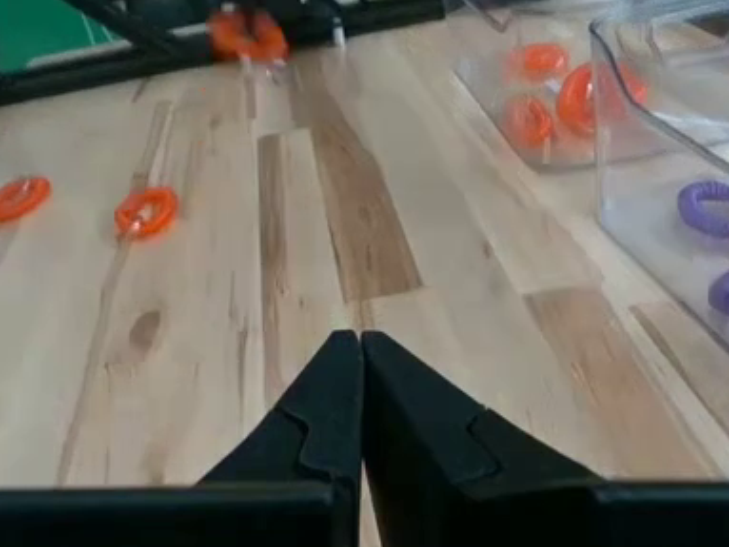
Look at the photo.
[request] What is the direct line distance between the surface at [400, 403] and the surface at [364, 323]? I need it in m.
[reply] 0.244 m
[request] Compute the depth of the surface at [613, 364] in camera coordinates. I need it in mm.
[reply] 283 mm
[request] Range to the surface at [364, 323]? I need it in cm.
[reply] 32.3 cm
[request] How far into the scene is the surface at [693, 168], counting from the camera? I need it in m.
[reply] 0.310 m
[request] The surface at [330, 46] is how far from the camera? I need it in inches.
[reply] 27.5 in
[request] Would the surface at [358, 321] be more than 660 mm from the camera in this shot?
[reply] no
